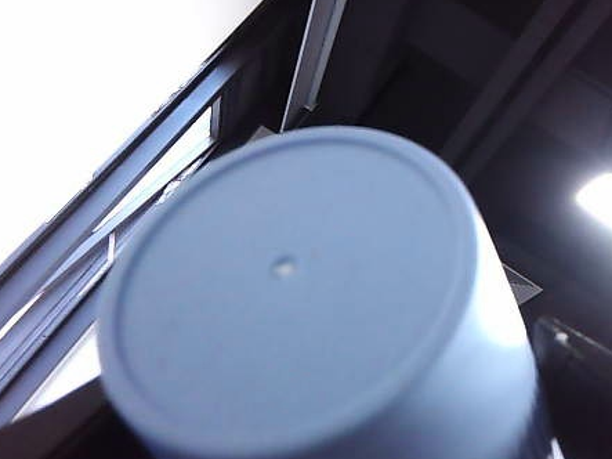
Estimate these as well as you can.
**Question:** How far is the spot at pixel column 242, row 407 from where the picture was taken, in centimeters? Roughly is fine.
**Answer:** 8 centimeters from the camera.

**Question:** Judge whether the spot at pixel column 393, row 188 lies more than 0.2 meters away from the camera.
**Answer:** No.

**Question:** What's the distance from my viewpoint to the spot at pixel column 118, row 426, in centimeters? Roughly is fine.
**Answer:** Somewhere near 10 centimeters.

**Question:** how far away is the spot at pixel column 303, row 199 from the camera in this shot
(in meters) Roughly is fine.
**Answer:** Estimated at 0.10 meters.

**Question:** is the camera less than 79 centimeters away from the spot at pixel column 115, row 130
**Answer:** No.

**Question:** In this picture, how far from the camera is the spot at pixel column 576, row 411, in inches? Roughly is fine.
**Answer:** Approximately 4 inches.

